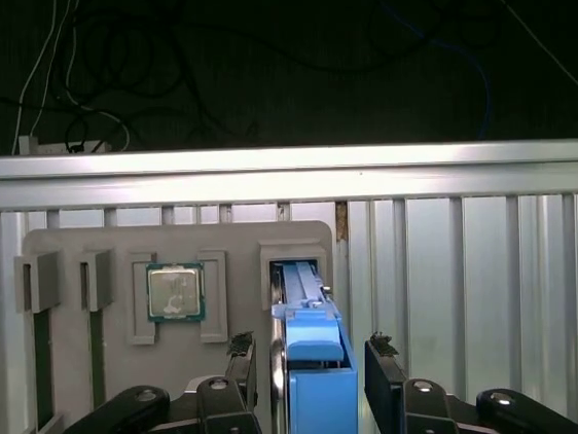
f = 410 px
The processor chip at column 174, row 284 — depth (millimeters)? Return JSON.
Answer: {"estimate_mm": 259}
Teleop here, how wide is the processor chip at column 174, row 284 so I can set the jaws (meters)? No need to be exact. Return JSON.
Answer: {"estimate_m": 0.03}
